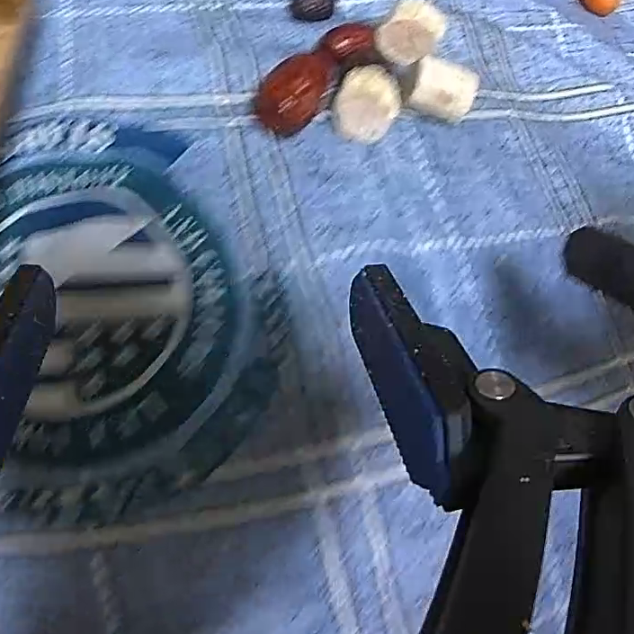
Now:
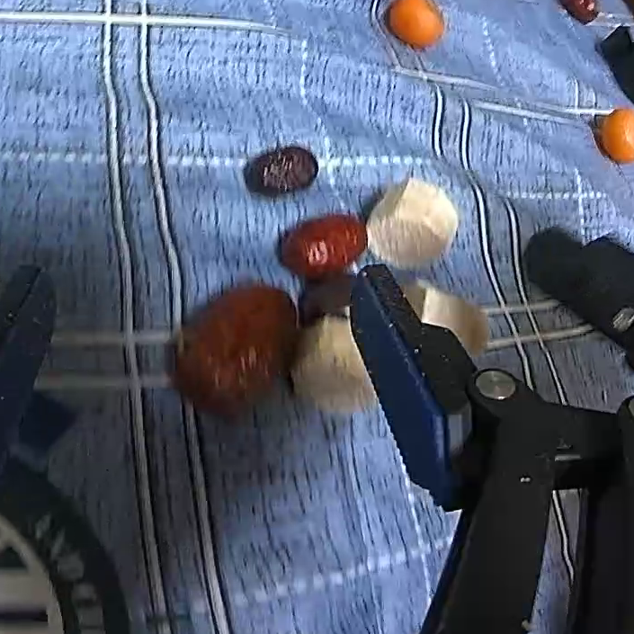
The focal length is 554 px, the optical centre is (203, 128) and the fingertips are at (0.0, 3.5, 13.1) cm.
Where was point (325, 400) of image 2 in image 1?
[364, 129]
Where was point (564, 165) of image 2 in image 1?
[541, 6]
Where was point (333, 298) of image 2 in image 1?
[356, 63]
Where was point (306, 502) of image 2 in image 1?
[360, 195]
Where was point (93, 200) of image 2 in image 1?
[186, 28]
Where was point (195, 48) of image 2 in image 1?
out of view
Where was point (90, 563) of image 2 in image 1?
[211, 236]
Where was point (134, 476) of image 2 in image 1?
[235, 178]
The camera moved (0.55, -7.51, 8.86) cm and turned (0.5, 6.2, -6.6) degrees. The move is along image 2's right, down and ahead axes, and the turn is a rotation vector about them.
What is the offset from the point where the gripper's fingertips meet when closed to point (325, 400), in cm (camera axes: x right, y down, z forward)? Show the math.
In image 1: (364, 129)
Lens distortion: too large to triangulate
Depth by eye ≈ 14.7 cm
Right of the camera ≈ 3.6 cm
Down from the camera ≈ 8.1 cm
Offset = (right, down, depth) − fingertips = (3.6, 8.1, 14.7) − (0.0, 3.5, 13.1) = (3.6, 4.6, 1.6) cm
Would closing now pinch that exact spot? no
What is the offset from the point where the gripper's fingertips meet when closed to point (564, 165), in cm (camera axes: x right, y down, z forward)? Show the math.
In image 1: (541, 6)
Lens distortion: too large to triangulate
Depth by eye ≈ 25.2 cm
Right of the camera ≈ 19.4 cm
Down from the camera ≈ 2.0 cm
Offset = (right, down, depth) − fingertips = (19.4, 2.0, 25.2) − (0.0, 3.5, 13.1) = (19.4, -1.5, 12.1) cm
Would closing now pinch that exact spot? no
